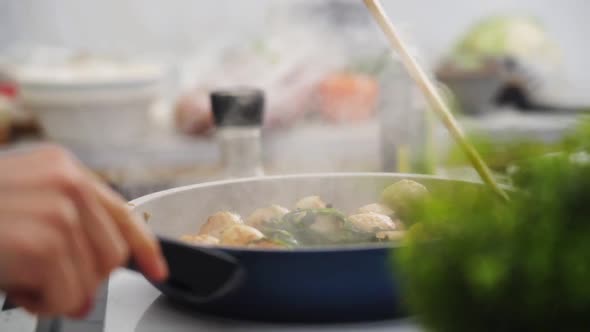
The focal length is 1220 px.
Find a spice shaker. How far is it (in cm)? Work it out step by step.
Pixel: (239, 130)
Endpoints: (235, 88), (243, 176)
Apparent size = √((243 - 235)² + (176 - 88)²) = 88 px
Real size ≈ 8.6 cm
Depth = focal length × real size / apparent size = 1220 × 8.6 / 88 = 119.2 cm
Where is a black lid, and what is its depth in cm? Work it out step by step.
Pixel: (238, 107)
Endpoints: (211, 107), (263, 107)
Apparent size = 263 - 211 = 52 px
Real size ≈ 5.0 cm
Depth = focal length × real size / apparent size = 1220 × 5.0 / 52 = 117.3 cm
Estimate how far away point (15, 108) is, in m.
2.048
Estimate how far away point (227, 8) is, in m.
2.522
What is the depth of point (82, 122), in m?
1.955
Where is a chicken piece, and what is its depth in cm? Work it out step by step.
Pixel: (371, 222)
Endpoints: (348, 220), (394, 224)
Apparent size = √((394 - 348)² + (224 - 220)²) = 46 px
Real size ≈ 3.6 cm
Depth = focal length × real size / apparent size = 1220 × 3.6 / 46 = 95.5 cm
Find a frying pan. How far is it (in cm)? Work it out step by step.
Pixel: (287, 269)
Endpoints: (134, 209), (392, 266)
Apparent size = √((392 - 134)² + (266 - 209)²) = 264 px
Real size ≈ 18.6 cm
Depth = focal length × real size / apparent size = 1220 × 18.6 / 264 = 86.0 cm
